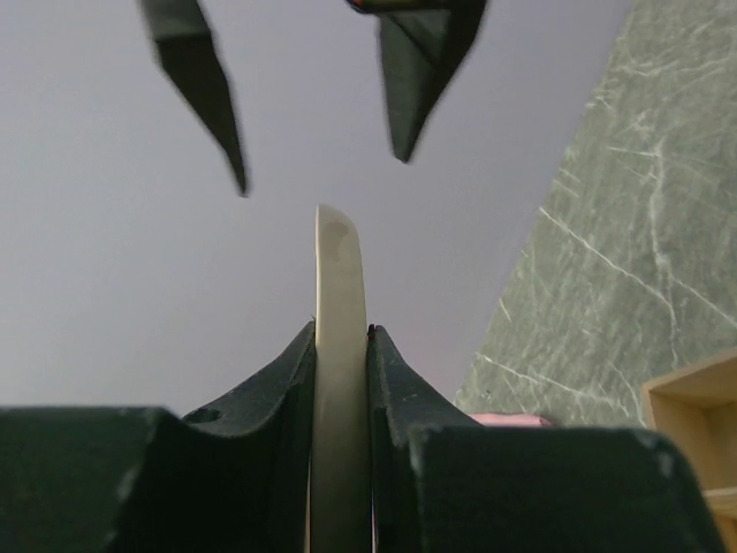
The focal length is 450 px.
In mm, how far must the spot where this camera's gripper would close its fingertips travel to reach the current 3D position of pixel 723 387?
293

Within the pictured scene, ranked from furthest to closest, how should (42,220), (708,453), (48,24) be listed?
(42,220), (48,24), (708,453)

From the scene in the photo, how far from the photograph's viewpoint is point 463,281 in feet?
2.283

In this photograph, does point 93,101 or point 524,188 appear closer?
point 93,101

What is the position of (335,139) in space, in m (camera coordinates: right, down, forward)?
(-0.044, -0.197, 0.636)

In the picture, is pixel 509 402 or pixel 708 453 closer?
pixel 708 453

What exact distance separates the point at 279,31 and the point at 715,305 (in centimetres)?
58.4

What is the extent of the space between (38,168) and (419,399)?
70.1cm

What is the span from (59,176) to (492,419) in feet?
2.148

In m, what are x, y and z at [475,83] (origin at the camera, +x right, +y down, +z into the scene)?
(0.154, -0.279, 0.640)

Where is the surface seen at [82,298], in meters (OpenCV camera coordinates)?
(-0.409, 0.028, 0.641)

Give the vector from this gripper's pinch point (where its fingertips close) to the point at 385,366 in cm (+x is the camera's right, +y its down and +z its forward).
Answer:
(1.0, 0.2, -4.7)

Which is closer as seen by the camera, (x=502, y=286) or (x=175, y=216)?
(x=175, y=216)

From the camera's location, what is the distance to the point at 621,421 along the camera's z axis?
399 mm

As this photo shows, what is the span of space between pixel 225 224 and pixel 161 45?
510 mm

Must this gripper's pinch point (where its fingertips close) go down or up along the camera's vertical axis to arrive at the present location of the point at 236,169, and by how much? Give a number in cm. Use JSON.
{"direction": "up", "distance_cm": 6.5}

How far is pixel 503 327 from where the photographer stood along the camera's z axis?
25.76 inches

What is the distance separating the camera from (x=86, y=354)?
0.660 meters

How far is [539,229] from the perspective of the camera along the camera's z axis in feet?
2.156

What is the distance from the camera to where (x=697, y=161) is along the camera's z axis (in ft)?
1.384

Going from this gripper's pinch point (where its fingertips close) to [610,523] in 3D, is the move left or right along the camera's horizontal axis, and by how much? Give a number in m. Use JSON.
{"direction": "right", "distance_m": 0.022}

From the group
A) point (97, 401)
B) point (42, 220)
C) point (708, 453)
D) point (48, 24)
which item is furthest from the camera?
point (97, 401)

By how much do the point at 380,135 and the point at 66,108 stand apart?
41.8cm

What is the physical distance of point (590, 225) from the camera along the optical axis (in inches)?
21.42

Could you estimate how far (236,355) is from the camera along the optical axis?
0.685 m

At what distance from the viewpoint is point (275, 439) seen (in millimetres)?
66

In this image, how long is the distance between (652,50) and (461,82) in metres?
0.235
